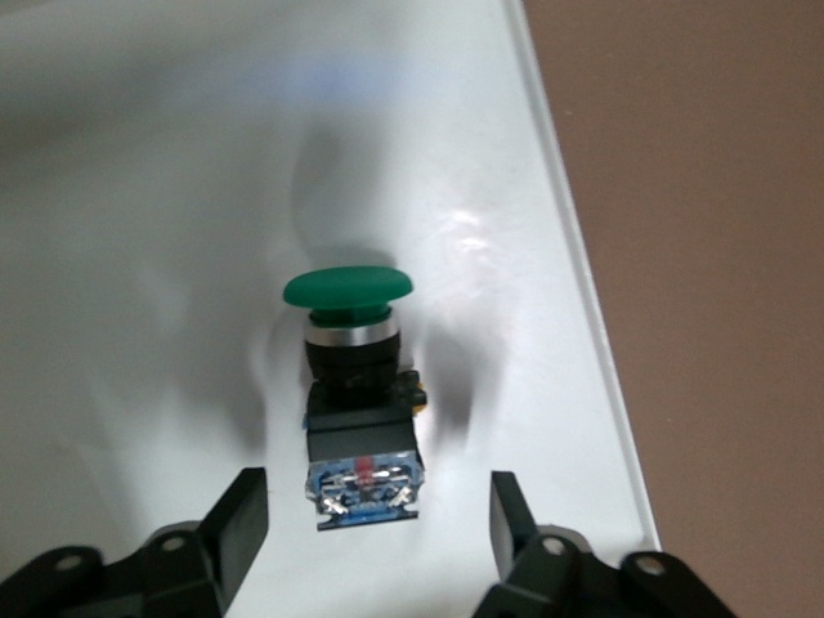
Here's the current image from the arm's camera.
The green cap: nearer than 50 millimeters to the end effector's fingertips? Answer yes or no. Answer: No.
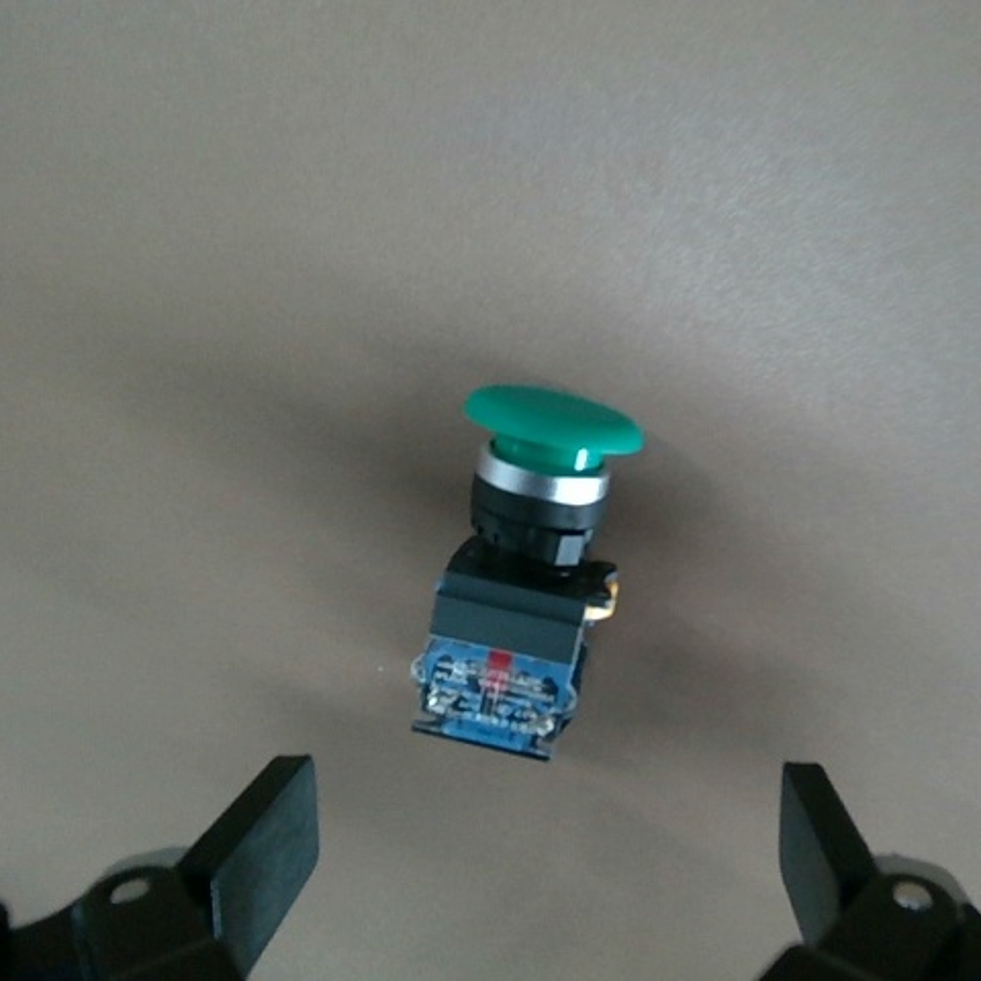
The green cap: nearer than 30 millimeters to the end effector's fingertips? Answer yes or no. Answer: No.
